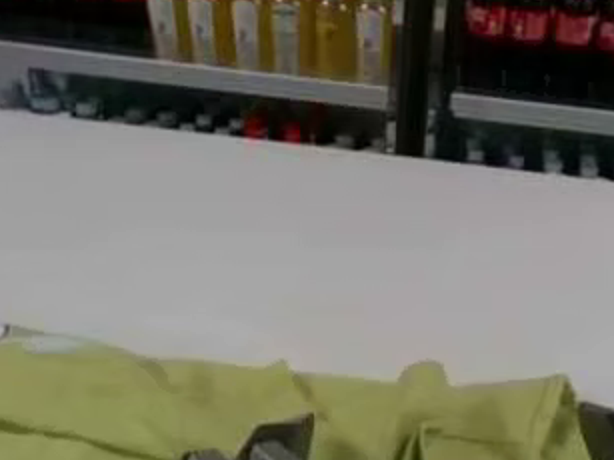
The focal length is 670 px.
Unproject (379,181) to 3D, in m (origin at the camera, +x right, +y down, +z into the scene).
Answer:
(0.067, -0.044, 0.612)

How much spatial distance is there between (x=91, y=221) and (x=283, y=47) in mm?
723

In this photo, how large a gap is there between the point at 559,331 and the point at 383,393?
132 mm

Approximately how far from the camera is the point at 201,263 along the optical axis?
1.601ft

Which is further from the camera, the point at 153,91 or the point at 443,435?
the point at 153,91

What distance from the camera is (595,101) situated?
1063 mm

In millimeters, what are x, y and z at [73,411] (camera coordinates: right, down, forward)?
(-112, 89, 343)

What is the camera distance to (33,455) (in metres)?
0.326

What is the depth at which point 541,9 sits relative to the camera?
104.1 centimetres

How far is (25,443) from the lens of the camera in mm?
333

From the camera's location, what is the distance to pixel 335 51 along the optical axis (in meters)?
1.172

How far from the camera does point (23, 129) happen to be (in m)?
0.721

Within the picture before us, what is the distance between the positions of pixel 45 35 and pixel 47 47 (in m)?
0.039

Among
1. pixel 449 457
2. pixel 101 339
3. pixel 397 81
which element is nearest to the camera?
pixel 449 457

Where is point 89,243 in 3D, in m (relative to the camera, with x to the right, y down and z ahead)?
(-0.152, 0.011, 0.513)

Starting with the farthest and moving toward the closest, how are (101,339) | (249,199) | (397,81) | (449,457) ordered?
(397,81)
(249,199)
(101,339)
(449,457)

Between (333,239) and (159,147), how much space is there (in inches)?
9.63

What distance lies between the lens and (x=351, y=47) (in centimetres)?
116.0

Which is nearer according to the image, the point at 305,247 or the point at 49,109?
the point at 305,247

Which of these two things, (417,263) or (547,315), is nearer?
(547,315)

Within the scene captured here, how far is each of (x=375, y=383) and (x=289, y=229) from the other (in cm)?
19.6

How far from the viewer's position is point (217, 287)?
0.458 meters

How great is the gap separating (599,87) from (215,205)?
0.774m
